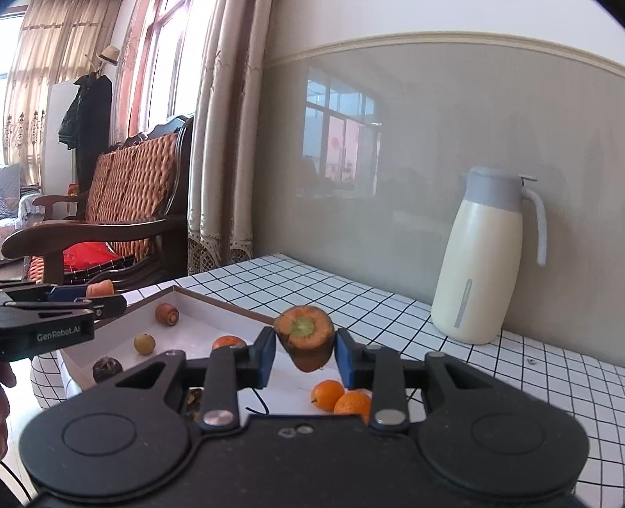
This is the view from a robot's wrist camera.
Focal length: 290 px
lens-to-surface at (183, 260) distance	85 cm
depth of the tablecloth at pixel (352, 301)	53 cm
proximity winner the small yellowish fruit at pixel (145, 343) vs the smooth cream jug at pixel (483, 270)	the small yellowish fruit
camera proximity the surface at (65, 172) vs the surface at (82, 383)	the surface at (82, 383)
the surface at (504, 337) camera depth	41 cm
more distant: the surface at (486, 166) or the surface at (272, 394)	the surface at (486, 166)
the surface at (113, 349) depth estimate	31 cm
